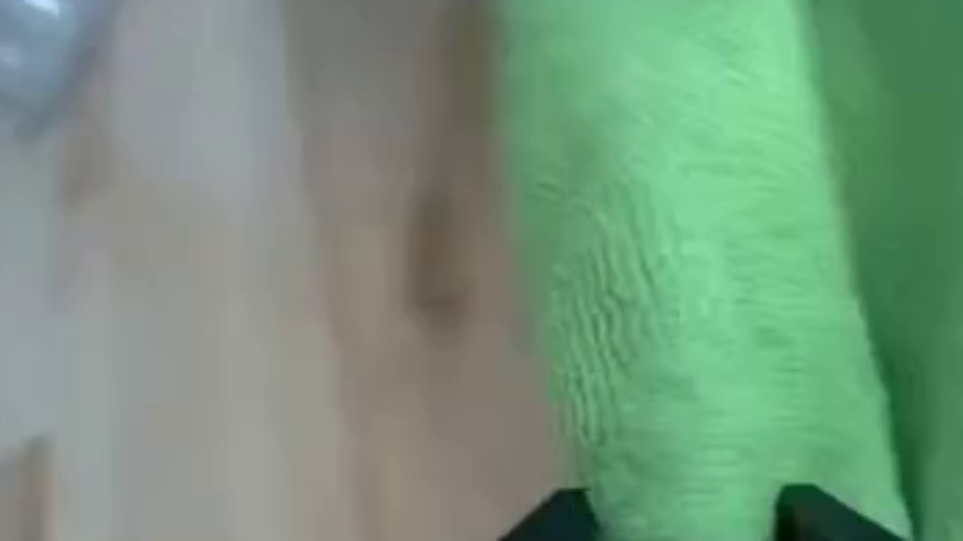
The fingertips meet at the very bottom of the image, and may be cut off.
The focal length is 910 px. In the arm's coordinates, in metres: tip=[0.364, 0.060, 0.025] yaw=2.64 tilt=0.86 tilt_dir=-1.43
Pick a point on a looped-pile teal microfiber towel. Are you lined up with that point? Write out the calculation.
Looped-pile teal microfiber towel: pixel (803, 337)
Spot straight below the gripper: (687, 525)
Offset right in the image ≈ 0.013 m
Offset up in the image ≈ 0.023 m
Image right, in the arm's axes = (cos(yaw), sin(yaw)) = (cos(2.64), sin(2.64)) = (-0.877, 0.481)
Image up, in the arm's axes = (-sin(yaw), cos(yaw)) = (-0.481, -0.877)
Move = offset right × image right + offset up × image up = 0.013 × (-0.877, 0.481) + 0.023 × (-0.481, -0.877) = (-0.022, -0.014) m
Target = tip + move = (0.364, 0.060) + (-0.022, -0.014) = (0.342, 0.046) m
Distance to move = √((-0.022)² + (-0.014)²) = 0.026 m
Lined up (within 0.02 m)? 0.026 ≥ 0.02, so no
